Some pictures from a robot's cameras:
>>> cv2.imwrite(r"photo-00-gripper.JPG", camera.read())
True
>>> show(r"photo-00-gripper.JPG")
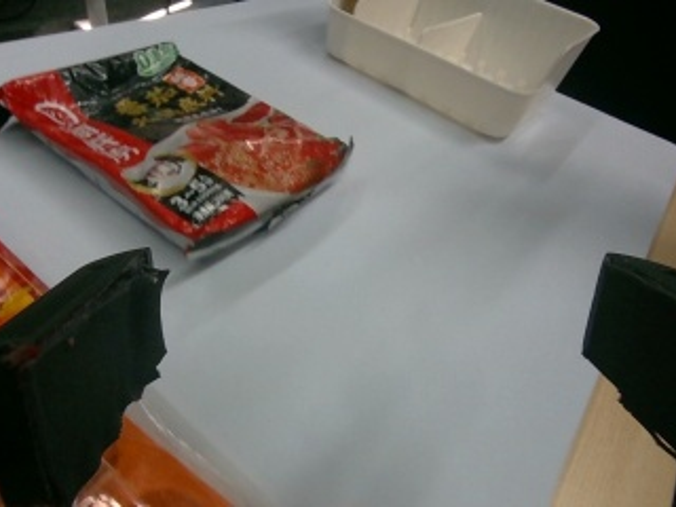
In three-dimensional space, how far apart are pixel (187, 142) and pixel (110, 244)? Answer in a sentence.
It's about 7.4 centimetres.
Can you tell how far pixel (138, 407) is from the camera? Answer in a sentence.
Pixel (138, 407) sits about 19.3 centimetres away.
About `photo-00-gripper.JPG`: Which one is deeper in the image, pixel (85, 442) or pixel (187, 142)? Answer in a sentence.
Pixel (187, 142) is more distant.
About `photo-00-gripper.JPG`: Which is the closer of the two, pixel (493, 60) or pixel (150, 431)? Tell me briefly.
Going with pixel (150, 431).
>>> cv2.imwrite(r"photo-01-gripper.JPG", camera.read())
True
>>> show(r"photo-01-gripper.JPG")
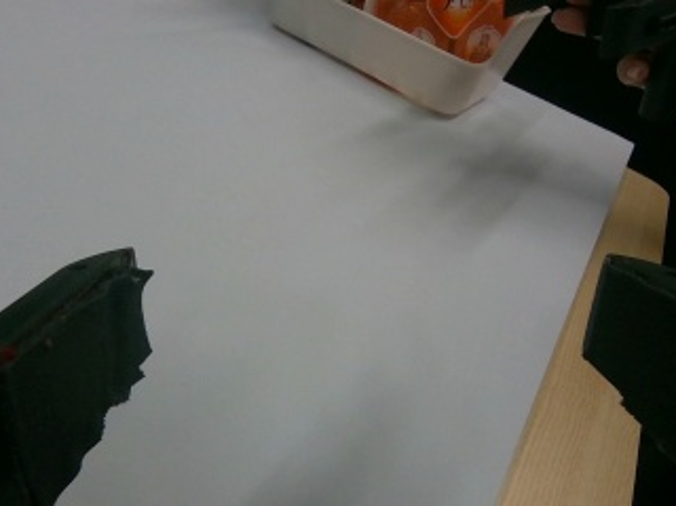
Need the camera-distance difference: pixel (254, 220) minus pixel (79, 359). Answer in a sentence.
Pixel (254, 220) is 16.9 centimetres farther back.
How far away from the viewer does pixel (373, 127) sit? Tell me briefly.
35.3 centimetres, roughly.
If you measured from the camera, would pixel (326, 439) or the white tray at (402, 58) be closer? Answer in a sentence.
Pixel (326, 439) is the nearer one.
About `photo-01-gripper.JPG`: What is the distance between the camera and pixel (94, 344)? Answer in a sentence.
It's about 7.0 centimetres away.
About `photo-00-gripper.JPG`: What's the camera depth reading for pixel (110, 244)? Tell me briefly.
Around 25.1 centimetres.
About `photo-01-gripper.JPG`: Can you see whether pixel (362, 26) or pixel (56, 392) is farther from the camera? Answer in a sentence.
I'd go with pixel (362, 26).
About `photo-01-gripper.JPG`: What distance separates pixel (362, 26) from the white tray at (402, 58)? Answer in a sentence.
It's about 4.5 centimetres.
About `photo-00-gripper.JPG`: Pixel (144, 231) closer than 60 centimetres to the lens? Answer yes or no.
Yes
